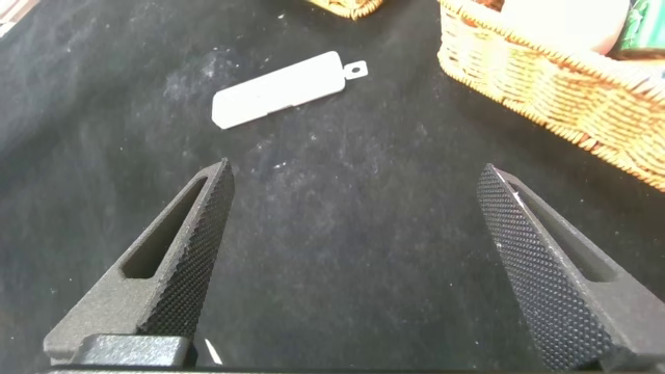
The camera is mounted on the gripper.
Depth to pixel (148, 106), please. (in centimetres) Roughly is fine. 37 cm.
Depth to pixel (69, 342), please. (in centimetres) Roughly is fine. 6 cm.
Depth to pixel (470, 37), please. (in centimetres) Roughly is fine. 21 cm.
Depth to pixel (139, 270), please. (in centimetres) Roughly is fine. 8 cm.
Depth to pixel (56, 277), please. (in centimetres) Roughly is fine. 31 cm.
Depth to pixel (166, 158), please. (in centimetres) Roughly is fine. 33 cm.
